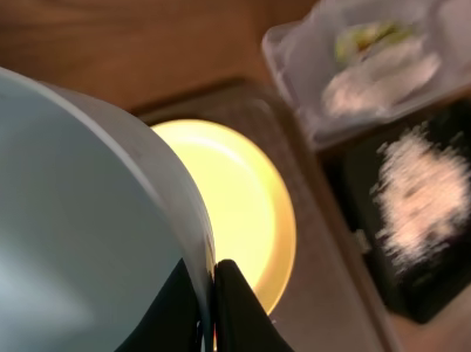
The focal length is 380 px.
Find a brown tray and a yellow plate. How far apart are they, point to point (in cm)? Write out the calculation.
Brown tray: pixel (329, 317), depth: about 36.5 cm
Yellow plate: pixel (236, 176), depth: about 35.9 cm
Difference across the image: about 16.5 cm
Depth difference = 36.5 - 35.9 = 0.6 cm
Distance = sqrt(difference across the image^2 + depth difference^2) = sqrt(16.5^2 + 0.6^2) = 16.5 cm
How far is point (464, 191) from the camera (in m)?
0.491
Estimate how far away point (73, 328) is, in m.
0.135
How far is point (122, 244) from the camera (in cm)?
12.7
